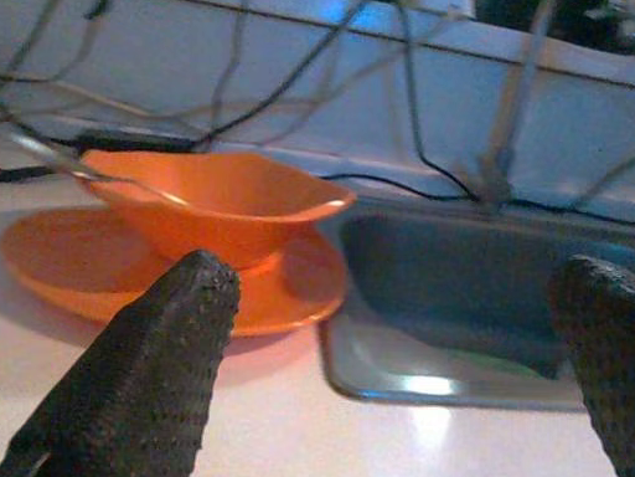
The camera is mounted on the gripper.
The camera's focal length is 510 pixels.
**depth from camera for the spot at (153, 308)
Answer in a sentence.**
The distance between the lens and the spot at (153, 308) is 78mm.

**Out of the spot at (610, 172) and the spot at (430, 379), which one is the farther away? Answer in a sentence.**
For the spot at (610, 172) versus the spot at (430, 379), the deeper object is the spot at (610, 172).

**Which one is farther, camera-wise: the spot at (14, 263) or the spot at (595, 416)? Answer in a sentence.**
Comparing how far the spot at (14, 263) and the spot at (595, 416) are from the camera, the farther is the spot at (14, 263).

